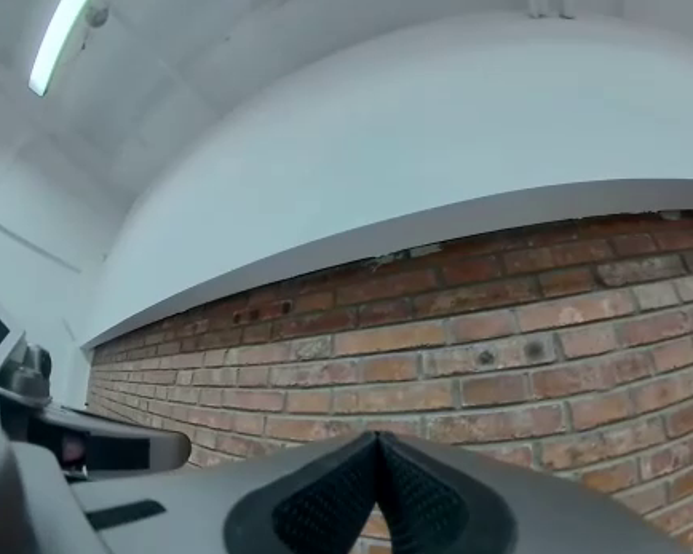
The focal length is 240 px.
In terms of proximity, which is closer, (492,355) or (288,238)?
(492,355)

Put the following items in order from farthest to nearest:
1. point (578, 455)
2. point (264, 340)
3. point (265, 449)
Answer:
point (264, 340) > point (265, 449) > point (578, 455)

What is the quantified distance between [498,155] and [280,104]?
2.900 feet

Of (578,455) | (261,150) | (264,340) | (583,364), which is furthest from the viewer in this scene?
(261,150)

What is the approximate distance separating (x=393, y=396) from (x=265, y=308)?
0.43m

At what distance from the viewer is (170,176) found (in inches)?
50.15

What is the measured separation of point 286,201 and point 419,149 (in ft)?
1.05

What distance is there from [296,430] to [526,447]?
44.8 centimetres

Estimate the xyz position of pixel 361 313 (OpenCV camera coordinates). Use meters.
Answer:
(0.032, 0.079, 0.519)

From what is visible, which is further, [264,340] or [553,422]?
[264,340]

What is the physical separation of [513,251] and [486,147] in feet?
0.69

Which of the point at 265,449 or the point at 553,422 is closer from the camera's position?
the point at 553,422

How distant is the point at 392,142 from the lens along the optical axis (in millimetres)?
504

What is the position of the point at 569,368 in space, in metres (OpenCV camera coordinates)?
(0.368, 0.140, 0.283)

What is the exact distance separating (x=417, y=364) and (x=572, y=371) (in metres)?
0.28

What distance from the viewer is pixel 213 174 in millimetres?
898

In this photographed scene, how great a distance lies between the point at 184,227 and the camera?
0.89 meters

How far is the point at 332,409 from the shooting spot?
1.451 ft

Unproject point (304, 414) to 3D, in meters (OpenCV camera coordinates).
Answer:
(-0.097, 0.291, 0.467)

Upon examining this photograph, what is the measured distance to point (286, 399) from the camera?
0.50 meters

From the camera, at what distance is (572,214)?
1.126 ft

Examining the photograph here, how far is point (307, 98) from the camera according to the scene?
0.81 metres

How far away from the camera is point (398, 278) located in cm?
51.8
